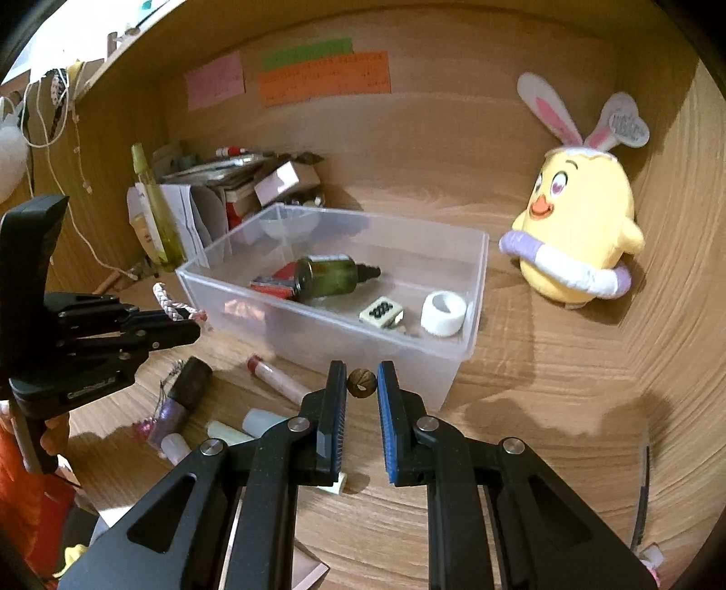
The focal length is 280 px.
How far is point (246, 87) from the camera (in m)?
0.33
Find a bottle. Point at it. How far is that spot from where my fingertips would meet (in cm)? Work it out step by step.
Where the fingertips would meet: at (360, 378), depth ≈ 12.9 cm
Bottle: at (318, 275), depth ≈ 25.4 cm
Forward = object depth - fingertip depth = 25.4 - 12.9 = 12.5 cm
Right of the fingertips ≈ -3.7 cm
Down from the fingertips ≈ -6.0 cm
Distance = √(forward² + right² + down²) = √(12.5² + (-3.7)² + (-6.0)²) = 14.4 cm
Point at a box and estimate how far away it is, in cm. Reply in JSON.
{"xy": [419, 257], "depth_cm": 29.2}
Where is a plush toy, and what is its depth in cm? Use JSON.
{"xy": [576, 228], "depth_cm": 19.3}
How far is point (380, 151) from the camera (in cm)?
35.3
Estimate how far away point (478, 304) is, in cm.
16.9
